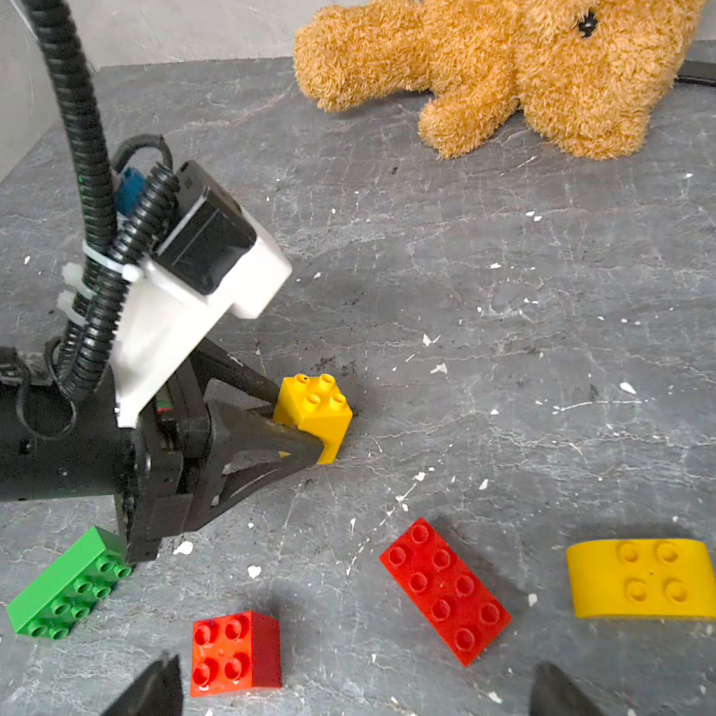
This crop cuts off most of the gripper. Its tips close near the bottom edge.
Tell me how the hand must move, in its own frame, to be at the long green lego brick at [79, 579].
164 mm left; 112 mm down; 140 mm forward

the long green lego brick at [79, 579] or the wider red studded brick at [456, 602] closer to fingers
the wider red studded brick

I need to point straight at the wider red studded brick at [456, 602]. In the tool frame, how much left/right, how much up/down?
46 mm right; 92 mm down

